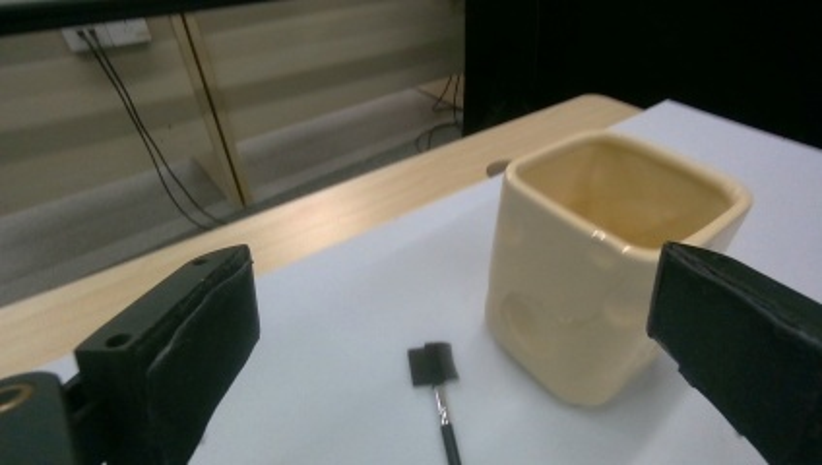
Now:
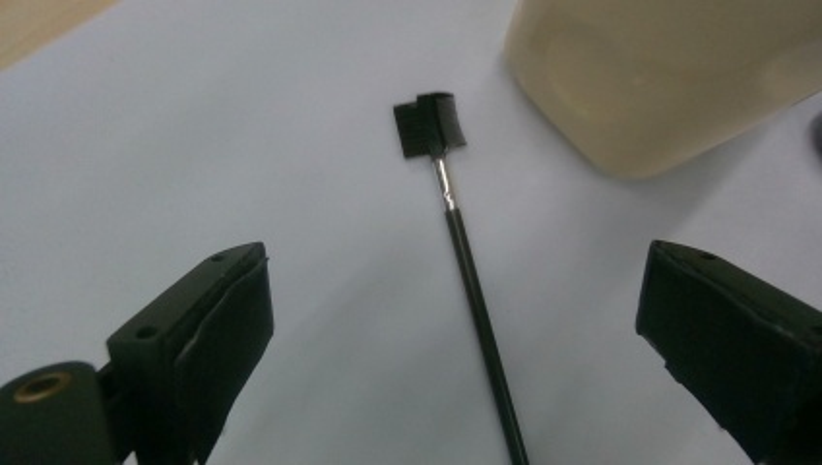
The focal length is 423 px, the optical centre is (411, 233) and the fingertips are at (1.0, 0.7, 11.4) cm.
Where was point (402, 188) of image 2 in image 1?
[408, 408]
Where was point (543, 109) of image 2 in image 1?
[514, 355]
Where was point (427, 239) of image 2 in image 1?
[425, 448]
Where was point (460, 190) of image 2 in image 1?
[453, 412]
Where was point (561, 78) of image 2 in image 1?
[517, 329]
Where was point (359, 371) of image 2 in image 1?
out of view
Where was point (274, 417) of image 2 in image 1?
out of view
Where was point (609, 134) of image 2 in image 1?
[556, 366]
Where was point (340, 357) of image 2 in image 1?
out of view
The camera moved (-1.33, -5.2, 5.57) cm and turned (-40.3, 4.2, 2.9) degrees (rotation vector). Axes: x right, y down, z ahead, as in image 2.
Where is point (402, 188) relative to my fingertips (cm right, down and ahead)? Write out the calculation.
Match in image 1: (408, 408)
Lens distortion: small
With the camera's turn undone = (408, 408) rotated by (40.3, -4.2, -2.9) degrees = (377, 98)
Parallax in y = 98 - 188 = -90 px
Pixels from centre = 98 - 233 = -135 px
Depth = (focal length × move down - pixels from centre × move ahead) / parallax = (423 × (-5.2) - (-135) × 5.57) / (-90) = (-2199.6 - (-751.95)) / (-90) = -1447.65 / (-90) = 16.1 cm
Right of the camera = (x - centre x) × depth / focal length = (402 - 411) × 16.1 / 423 = -0.3 cm
Down from the camera = (y - centre y) × depth / focal length = (188 - 233) × 16.1 / 423 = -1.7 cm
From the fingertips = (right, down, depth) - fingertips = (-0.3, -1.7, 16.1) - (1.0, 0.7, 11.4) = (-1.3, -2.4, 4.7) cm
If I closed now, would that point be between the fingertips? no
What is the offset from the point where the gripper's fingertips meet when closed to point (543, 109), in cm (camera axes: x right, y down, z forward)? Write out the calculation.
Match in image 1: (514, 355)
Lens distortion: small
With the camera's turn undone = (514, 355) rotated by (40.3, -4.2, -2.9) degrees = (484, 38)
Parallax in y = 38 - 109 = -71 px
Pixels from centre = 38 - 233 = -195 px
Depth = (focal length × move down - pixels from centre × move ahead) / parallax = (423 × (-5.2) - (-195) × 5.57) / (-71) = (-2199.6 - (-1086.15)) / (-71) = -1113.45 / (-71) = 15.7 cm
Right of the camera = (x - centre x) × depth / focal length = (543 - 411) × 15.7 / 423 = 4.9 cm
Down from the camera = (y - centre y) × depth / focal length = (109 - 233) × 15.7 / 423 = -4.6 cm
From the fingertips = (right, down, depth) - fingertips = (4.9, -4.6, 15.7) - (1.0, 0.7, 11.4) = (3.9, -5.3, 4.3) cm
If I closed now, would that point be between the fingertips? no
